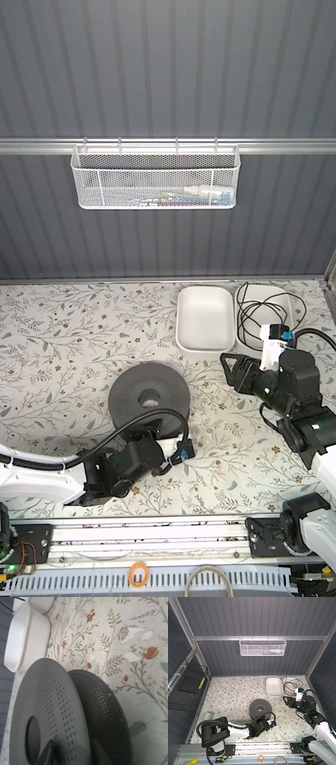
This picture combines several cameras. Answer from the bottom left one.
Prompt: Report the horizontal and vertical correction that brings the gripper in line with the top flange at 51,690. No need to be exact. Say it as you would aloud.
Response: left two centimetres, up three centimetres

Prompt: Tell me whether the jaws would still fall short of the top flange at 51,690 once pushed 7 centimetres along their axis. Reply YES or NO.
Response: NO

